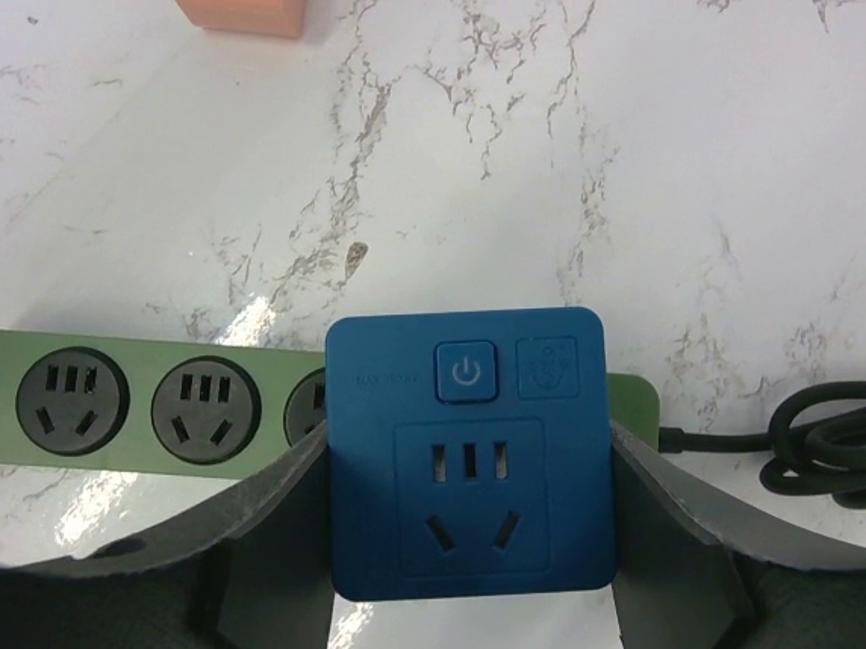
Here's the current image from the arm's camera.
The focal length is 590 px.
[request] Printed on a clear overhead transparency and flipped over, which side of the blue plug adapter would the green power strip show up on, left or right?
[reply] Right
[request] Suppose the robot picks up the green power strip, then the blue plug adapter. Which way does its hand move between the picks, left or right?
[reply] Right
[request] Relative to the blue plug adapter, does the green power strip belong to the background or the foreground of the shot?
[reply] The background
